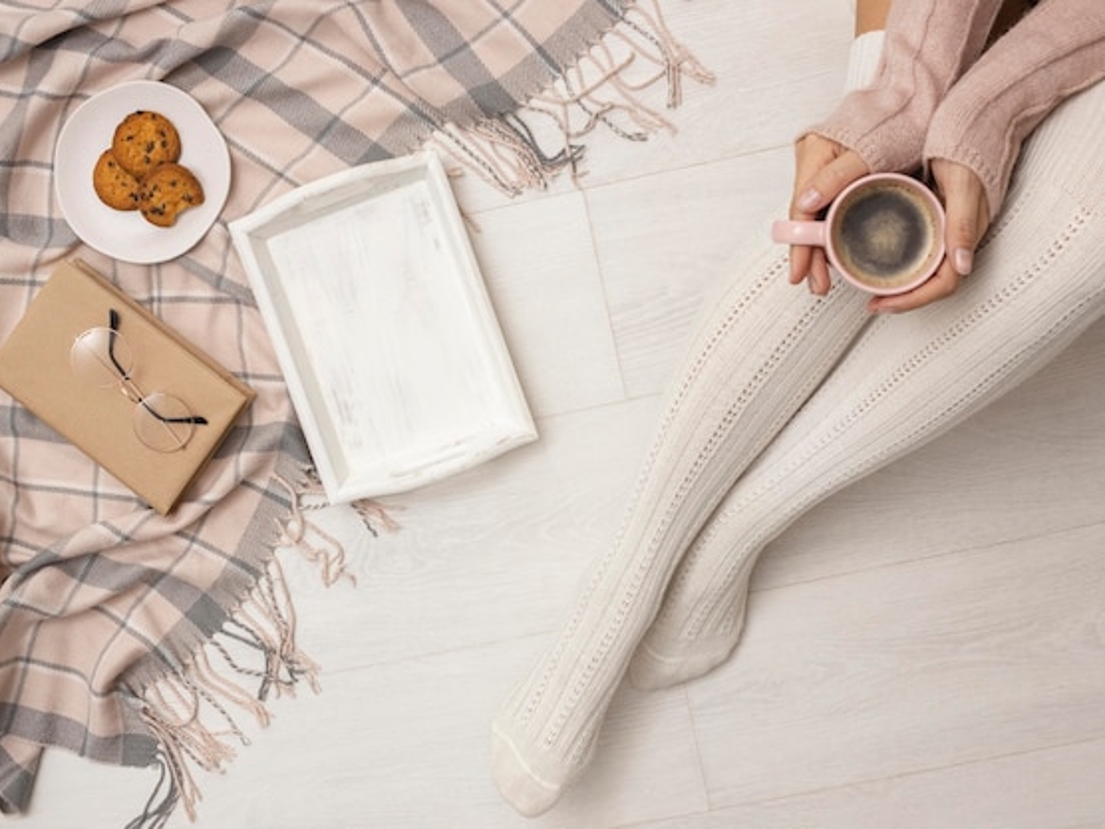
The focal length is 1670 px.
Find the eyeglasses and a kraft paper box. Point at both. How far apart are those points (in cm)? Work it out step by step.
Eyeglasses: at (118, 372), depth: about 148.9 cm
Kraft paper box: at (110, 406), depth: about 149.5 cm
Difference across the image: about 3.1 cm
Depth difference = 149.5 - 148.9 = 0.6 cm
Total distance = sqrt(difference across the image^2 + depth difference^2) = sqrt(3.1^2 + 0.6^2) = 3.2 cm
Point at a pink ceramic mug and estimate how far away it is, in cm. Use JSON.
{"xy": [877, 233], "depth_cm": 117.9}
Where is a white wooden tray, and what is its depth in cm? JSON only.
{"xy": [384, 329], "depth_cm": 153.1}
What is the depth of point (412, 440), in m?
1.532
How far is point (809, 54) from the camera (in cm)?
153.0
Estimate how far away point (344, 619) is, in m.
1.552
